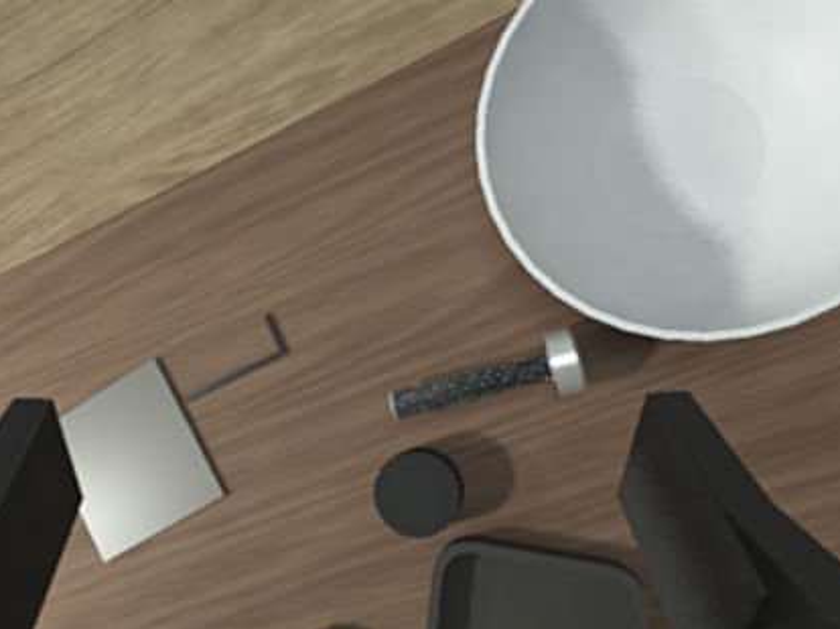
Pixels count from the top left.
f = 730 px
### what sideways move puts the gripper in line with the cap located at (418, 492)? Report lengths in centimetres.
4.0 centimetres to the right

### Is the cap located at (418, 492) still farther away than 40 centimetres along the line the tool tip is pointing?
no

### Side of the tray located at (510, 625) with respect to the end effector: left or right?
right

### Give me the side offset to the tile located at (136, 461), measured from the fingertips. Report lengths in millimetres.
112 millimetres to the left

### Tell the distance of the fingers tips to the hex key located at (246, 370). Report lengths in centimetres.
about 27.3 centimetres

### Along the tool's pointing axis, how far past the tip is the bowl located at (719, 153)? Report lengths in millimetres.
about 230 millimetres

